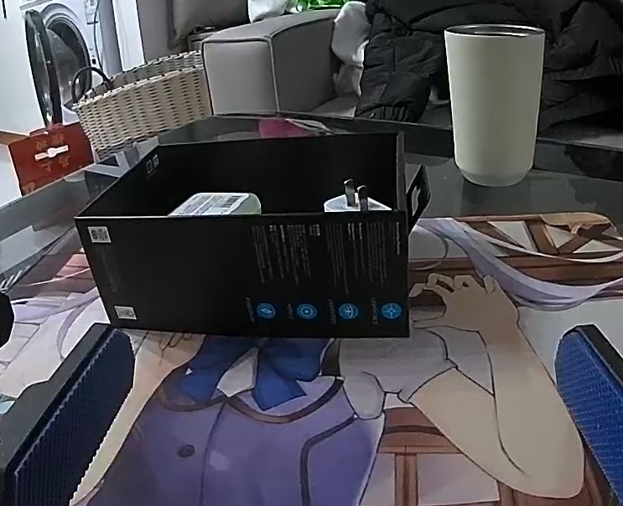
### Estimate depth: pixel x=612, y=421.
78 millimeters

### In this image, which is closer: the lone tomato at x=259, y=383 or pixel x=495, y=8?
I can't see the lone tomato here.

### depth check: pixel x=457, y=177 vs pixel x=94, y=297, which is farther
pixel x=457, y=177

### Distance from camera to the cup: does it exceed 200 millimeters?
yes

